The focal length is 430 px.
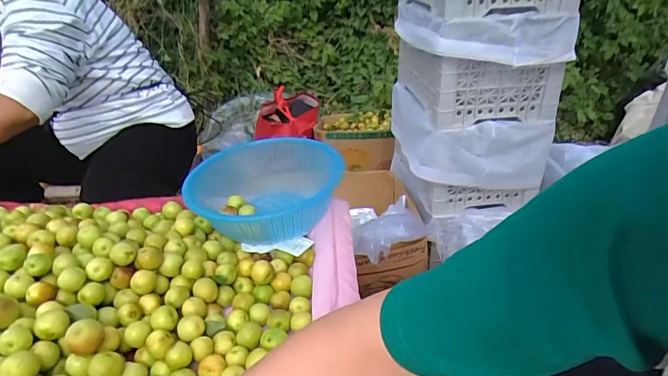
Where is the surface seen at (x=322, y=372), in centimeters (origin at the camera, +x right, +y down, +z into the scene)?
(-0.8, 13.4, 30.8)

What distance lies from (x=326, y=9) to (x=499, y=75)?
61.91 inches

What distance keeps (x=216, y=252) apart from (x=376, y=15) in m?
1.982

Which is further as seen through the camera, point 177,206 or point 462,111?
point 462,111

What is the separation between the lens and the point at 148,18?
2.090 meters

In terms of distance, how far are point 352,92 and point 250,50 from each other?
0.600 meters

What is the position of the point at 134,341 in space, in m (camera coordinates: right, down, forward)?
(-0.256, 0.197, 0.546)

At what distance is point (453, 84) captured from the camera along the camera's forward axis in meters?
0.968

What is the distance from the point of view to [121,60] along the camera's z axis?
3.593 ft

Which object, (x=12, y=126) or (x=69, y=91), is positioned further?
(x=69, y=91)

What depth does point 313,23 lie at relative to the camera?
2.317 metres

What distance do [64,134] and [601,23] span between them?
2481mm

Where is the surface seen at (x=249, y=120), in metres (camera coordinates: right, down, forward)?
(-0.432, -0.344, 2.166)

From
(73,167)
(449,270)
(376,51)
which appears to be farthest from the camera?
(376,51)

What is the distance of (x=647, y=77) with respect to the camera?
2.094 metres

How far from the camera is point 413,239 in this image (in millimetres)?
1016

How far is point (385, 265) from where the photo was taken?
3.472ft

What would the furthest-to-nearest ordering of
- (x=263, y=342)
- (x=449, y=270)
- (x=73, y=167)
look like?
1. (x=73, y=167)
2. (x=263, y=342)
3. (x=449, y=270)

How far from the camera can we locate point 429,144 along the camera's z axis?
1031 millimetres

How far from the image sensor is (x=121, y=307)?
57.7 cm

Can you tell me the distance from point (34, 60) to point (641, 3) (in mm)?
2765

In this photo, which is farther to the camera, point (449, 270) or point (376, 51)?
point (376, 51)

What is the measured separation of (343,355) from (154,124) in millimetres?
1026
